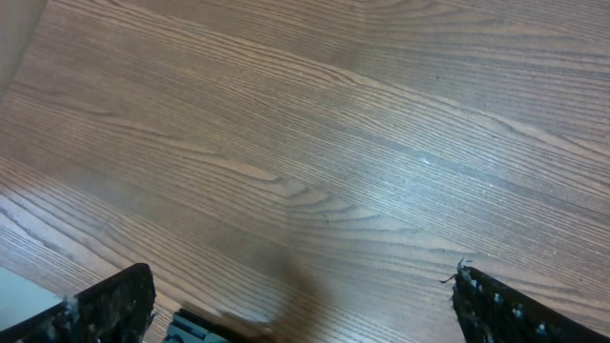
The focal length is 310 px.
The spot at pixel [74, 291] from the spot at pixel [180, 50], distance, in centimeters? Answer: 36.8
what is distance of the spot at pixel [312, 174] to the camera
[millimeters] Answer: 396
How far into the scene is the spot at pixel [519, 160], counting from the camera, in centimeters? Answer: 36.3
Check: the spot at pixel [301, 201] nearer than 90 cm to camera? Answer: Yes
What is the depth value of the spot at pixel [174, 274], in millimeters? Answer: 406
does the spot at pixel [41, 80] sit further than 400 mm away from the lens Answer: Yes
